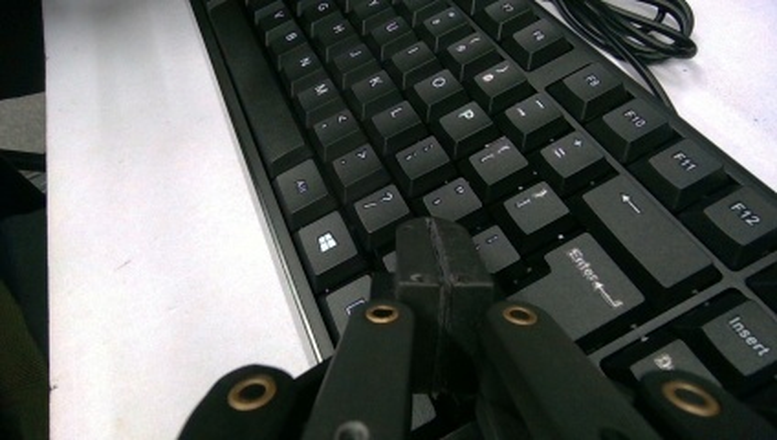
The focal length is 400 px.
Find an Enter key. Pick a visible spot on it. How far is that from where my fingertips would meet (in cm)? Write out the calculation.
Where the fingertips would meet: at (419, 243), depth: about 11.2 cm
Enter key: at (596, 275), depth: about 10.0 cm
Forward = object depth - fingertip depth = 10.0 - 11.2 = -1.2 cm
Right of the fingertips: about 4.4 cm
Down from the fingertips: about 0.8 cm
Total distance = sqrt(forward^2 + right^2 + down^2) = sqrt((-1.2)^2 + 4.4^2 + 0.8^2) = 4.6 cm
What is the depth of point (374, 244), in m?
0.118
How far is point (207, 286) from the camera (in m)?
0.142
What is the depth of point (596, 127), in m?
0.122
